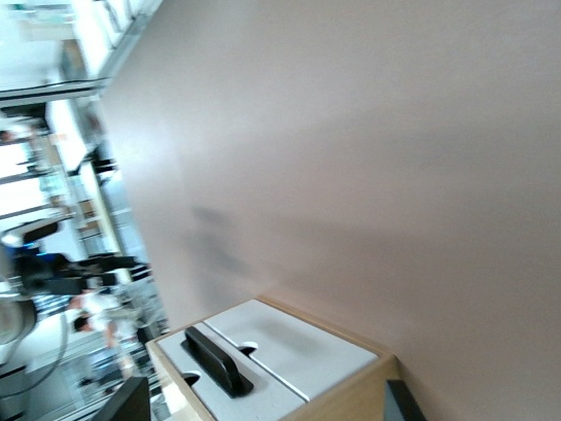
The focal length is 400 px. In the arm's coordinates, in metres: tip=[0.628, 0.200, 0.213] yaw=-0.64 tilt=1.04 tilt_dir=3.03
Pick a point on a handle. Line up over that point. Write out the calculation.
Handle: at (208, 354)
Going straight down, the gripper lands at: (542, 233)
Offset right in the picture ≈ -0.255 m
Offset up in the picture ≈ -0.246 m
Picture right, in the arm's axes = (cos(yaw), sin(yaw)) = (cos(-0.64), sin(-0.64)) = (0.802, -0.597)
Picture up, in the arm's axes = (-sin(yaw), cos(yaw)) = (0.597, 0.802)
Move = offset right × picture right + offset up × picture up = -0.255 × (0.802, -0.597) + (-0.246) × (0.597, 0.802) = (-0.351, -0.045) m
Goal = tip + move = (0.628, 0.200) + (-0.351, -0.045) = (0.277, 0.155) m
Distance to move = √((-0.351)² + (-0.045)²) = 0.354 m
Lined up to begin with (within 0.02 m)? 0.354 ≥ 0.02, so no
